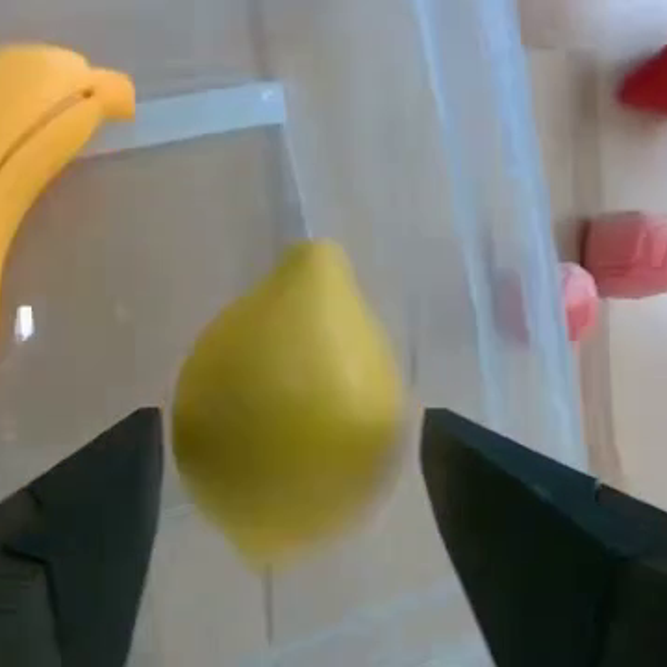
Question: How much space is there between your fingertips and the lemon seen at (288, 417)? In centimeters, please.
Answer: 0.7

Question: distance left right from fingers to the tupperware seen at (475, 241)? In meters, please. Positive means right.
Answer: 0.062

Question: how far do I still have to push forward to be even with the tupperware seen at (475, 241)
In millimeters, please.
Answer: 99

